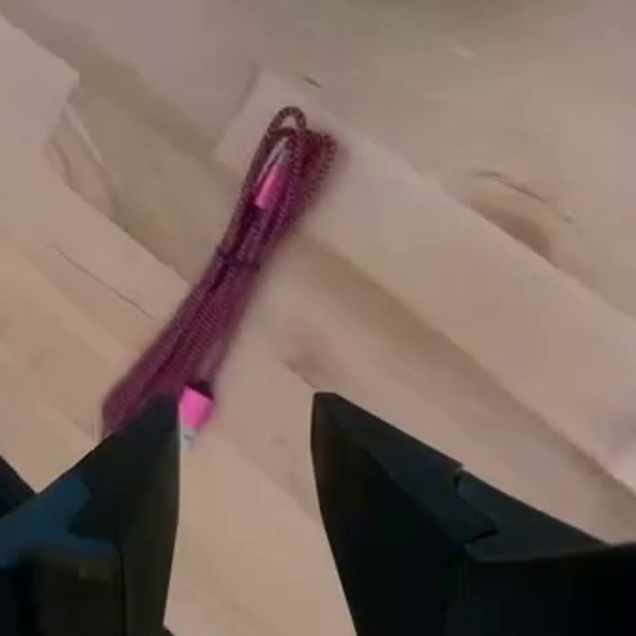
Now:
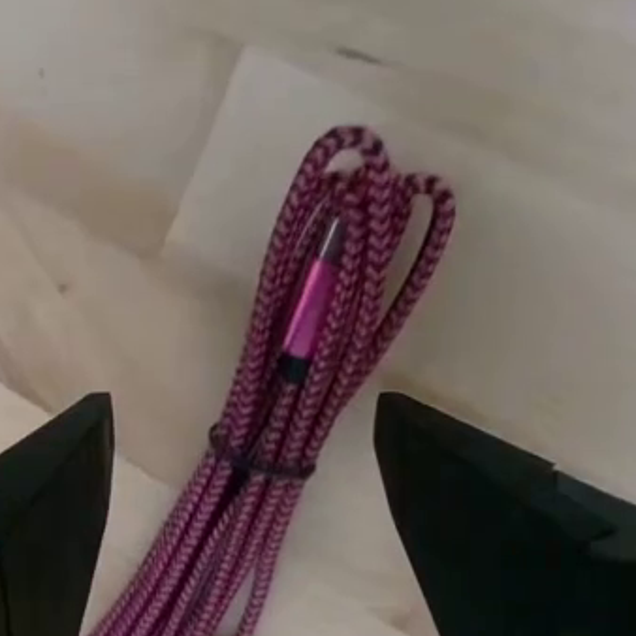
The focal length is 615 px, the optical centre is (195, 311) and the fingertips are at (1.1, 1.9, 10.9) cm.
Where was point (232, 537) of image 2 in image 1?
[214, 308]
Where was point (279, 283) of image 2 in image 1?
[256, 176]
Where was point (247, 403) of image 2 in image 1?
[234, 230]
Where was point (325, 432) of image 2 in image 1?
[267, 248]
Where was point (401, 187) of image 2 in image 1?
[313, 137]
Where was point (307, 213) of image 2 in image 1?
[273, 143]
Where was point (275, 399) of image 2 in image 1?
[247, 228]
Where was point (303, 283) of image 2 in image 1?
[267, 176]
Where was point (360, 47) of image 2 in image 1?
[313, 77]
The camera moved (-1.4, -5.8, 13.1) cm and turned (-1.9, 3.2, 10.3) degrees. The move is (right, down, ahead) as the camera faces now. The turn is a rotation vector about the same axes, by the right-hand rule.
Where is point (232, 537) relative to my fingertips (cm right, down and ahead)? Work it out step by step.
Same point in image 1: (214, 308)
Lens distortion: small
With the camera's turn undone = (214, 308) rotated by (1.9, -3.2, -10.3) degrees = (177, 287)
Parallax in y = 287 - 537 = -250 px
Pixels from centre = 287 - 311 = -24 px
Depth = (focal length * move down - pixels from centre * move ahead) / parallax = (615 * (-5.8) - (-24) * 13.1) / (-250) = (-3567 - (-314.4)) / (-250) = -3252.6 / (-250) = 13.0 cm
Right of the camera = (x - centre x) * depth / focal length = (232 - 195) * 13.0 / 615 = 0.8 cm
Down from the camera = (y - centre y) * depth / focal length = (537 - 311) * 13.0 / 615 = 4.8 cm
From the fingertips = (right, down, depth) - fingertips = (0.8, 4.8, 13.0) - (1.1, 1.9, 10.9) = (-0.3, 2.9, 2.1) cm
Would the fingertips close on that exact spot? no
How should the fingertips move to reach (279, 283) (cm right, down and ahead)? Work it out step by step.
Same point in image 1: (256, 176)
Lens distortion: small
With the camera's turn undone = (256, 176) rotated by (1.9, -3.2, -10.3) degrees = (195, 149)
Parallax in y = 149 - 283 = -134 px
Pixels from centre = 149 - 311 = -162 px
Depth = (focal length * move down - pixels from centre * move ahead) / parallax = (615 * (-5.8) - (-162) * 13.1) / (-134) = (-3567 - (-2122.2)) / (-134) = -1444.8 / (-134) = 10.8 cm
Right of the camera = (x - centre x) * depth / focal length = (279 - 195) * 10.8 / 615 = 1.5 cm
Down from the camera = (y - centre y) * depth / focal length = (283 - 311) * 10.8 / 615 = -0.5 cm
From the fingertips = (right, down, depth) - fingertips = (1.5, -0.5, 10.8) - (1.1, 1.9, 10.9) = (0.4, -2.4, -0.1) cm
Would the fingertips close on that exact spot? no
